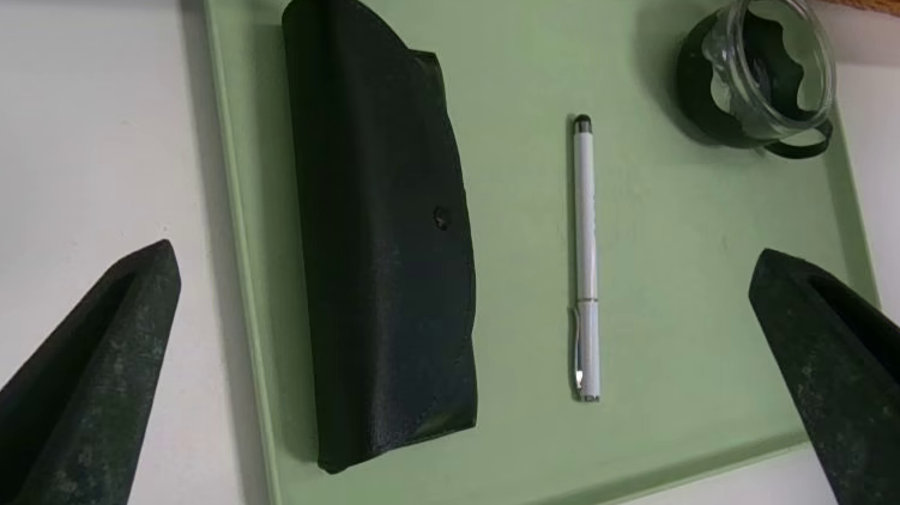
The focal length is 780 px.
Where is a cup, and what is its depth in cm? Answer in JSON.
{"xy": [753, 62], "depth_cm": 39.3}
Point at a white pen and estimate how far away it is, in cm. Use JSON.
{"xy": [587, 308], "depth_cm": 35.6}
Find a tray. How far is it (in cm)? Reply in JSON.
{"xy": [550, 23], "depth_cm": 38.4}
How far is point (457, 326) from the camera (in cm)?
29.4
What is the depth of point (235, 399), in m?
0.28
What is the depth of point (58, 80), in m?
0.27
